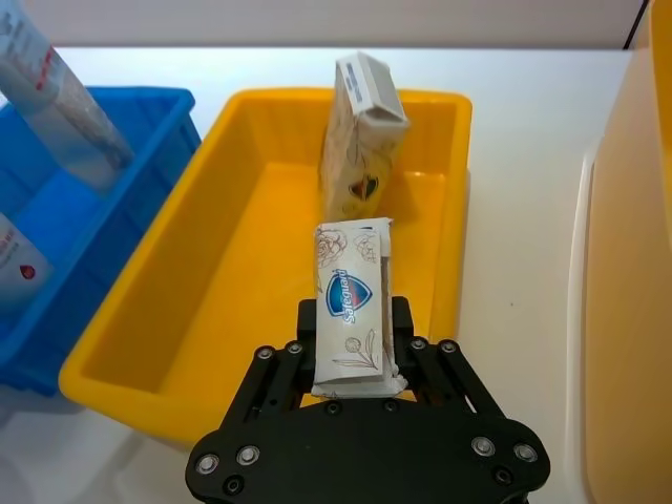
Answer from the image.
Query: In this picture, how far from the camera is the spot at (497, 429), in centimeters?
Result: The camera is 11 centimetres from the spot at (497, 429).
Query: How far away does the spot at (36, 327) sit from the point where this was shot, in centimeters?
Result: Estimated at 22 centimetres.
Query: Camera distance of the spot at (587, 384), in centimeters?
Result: The camera is 22 centimetres from the spot at (587, 384).
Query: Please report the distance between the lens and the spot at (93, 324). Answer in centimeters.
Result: It's 21 centimetres away.
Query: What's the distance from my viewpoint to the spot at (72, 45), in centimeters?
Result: Depth: 56 centimetres.
